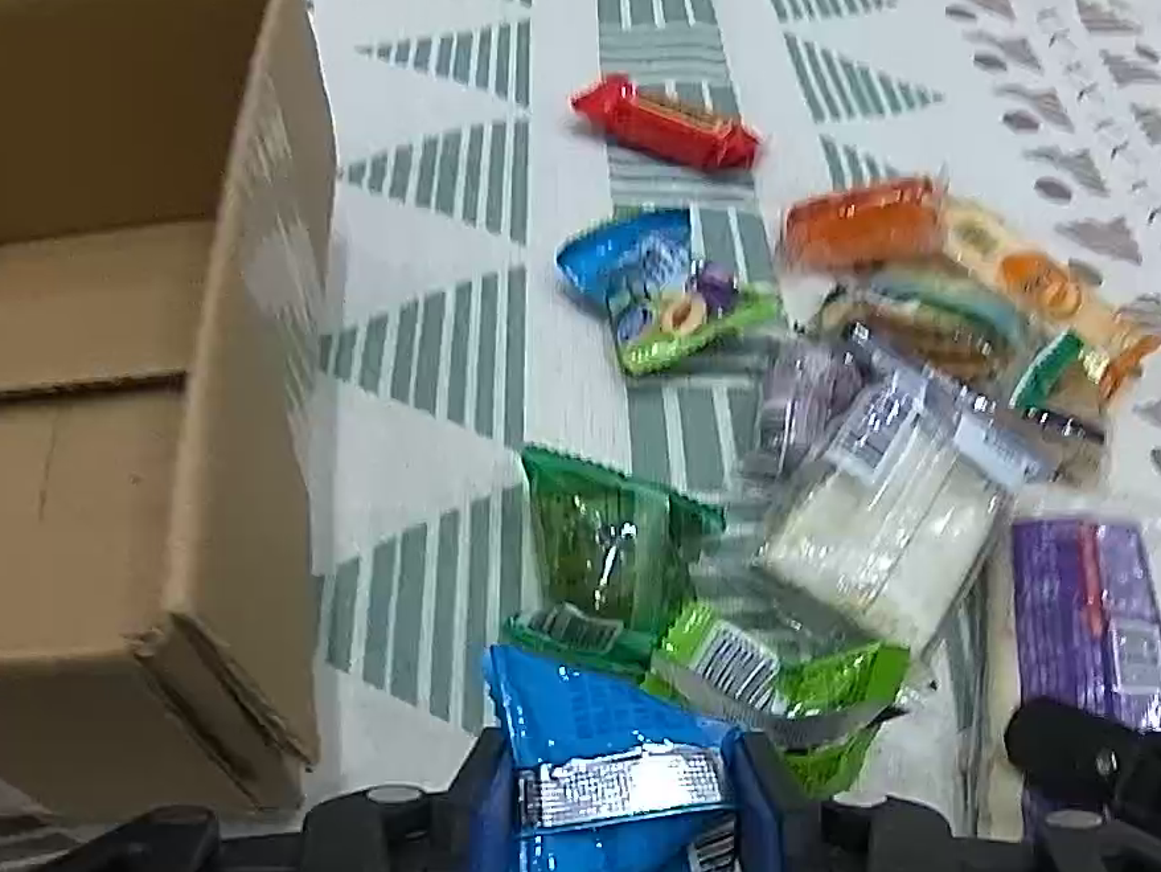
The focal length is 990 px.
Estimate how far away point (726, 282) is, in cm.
28.1
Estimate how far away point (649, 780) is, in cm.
13.5
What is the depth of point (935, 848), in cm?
8.8
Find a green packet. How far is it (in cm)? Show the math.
Location: (620, 540)
Edge pixels: (576, 612), (628, 476)
Span in pixels = √((628 − 576)² + (612 − 476)²) = 146 px
Actual span ≈ 3.4 cm
Distance = focal length × actual span ÷ span in pixels = 990 × 3.4 ÷ 146 = 23.1 cm
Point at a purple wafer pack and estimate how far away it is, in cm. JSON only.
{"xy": [1090, 642], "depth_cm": 22.6}
